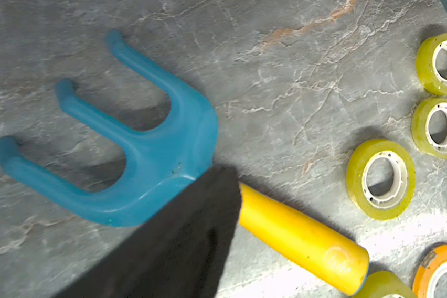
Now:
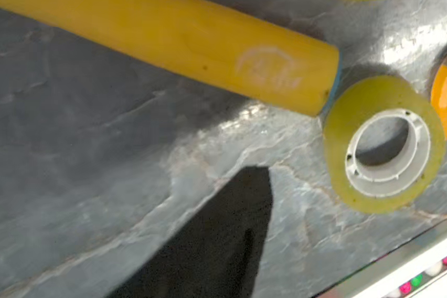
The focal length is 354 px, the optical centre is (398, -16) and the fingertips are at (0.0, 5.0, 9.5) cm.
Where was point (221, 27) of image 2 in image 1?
[317, 232]
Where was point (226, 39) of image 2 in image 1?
[320, 240]
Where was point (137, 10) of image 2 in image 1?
[283, 221]
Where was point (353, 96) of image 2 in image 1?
[370, 284]
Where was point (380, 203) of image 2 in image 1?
out of view
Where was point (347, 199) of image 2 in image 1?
out of view
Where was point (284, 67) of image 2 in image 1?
[344, 260]
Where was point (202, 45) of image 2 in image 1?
[309, 243]
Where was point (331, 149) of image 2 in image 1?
out of view
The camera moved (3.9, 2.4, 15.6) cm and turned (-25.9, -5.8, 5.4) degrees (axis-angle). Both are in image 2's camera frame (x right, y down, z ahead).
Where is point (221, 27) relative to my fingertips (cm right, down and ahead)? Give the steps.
Same point in image 1: (317, 232)
Lens distortion: small
Corrected for the turn = (317, 232) rotated by (25.9, 5.8, -5.4) degrees = (378, 43)
Disparity in x = 378 − 221 = 157 px
Pixels from centre = 378 − 398 = -20 px
Depth = (focal length × move right − pixels from centre × move ahead) ÷ disparity = (354 × 3.9 − (-20) × 15.6) ÷ 157 = (1380.6 − (-312)) ÷ 157 = 1692.6 ÷ 157 = 10.8 cm
Right of the camera = (x − centre x) × depth ÷ focal length = (221 − 398) × 10.8 ÷ 354 = -5.4 cm
Down from the camera = (y − centre y) × depth ÷ focal length = (27 − (-16)) × 10.8 ÷ 354 = 1.3 cm
From the fingertips = (right, down, depth) − fingertips = (-5.4, 1.3, 10.8) − (0.0, 5.0, 9.5) = (-5.4, -3.7, 1.3) cm
Would the fingertips close on that exact spot? no
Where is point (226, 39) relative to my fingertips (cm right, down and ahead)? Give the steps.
Same point in image 1: (320, 240)
Lens distortion: small
Corrected for the turn = (320, 240) rotated by (25.9, 5.8, -5.4) degrees = (381, 48)
Disparity in x = 381 − 226 = 155 px
Pixels from centre = 381 − 398 = -17 px
Depth = (focal length × move right − pixels from centre × move ahead) ÷ disparity = (354 × 3.9 − (-17) × 15.6) ÷ 155 = (1380.6 − (-265.2)) ÷ 155 = 1645.8 ÷ 155 = 10.6 cm
Right of the camera ≈ -5.2 cm
Down from the camera ≈ 1.5 cm
From the fingertips = (right, down, depth) − fingertips = (-5.2, 1.5, 10.6) − (0.0, 5.0, 9.5) = (-5.2, -3.5, 1.1) cm
Would the fingertips close on that exact spot? no
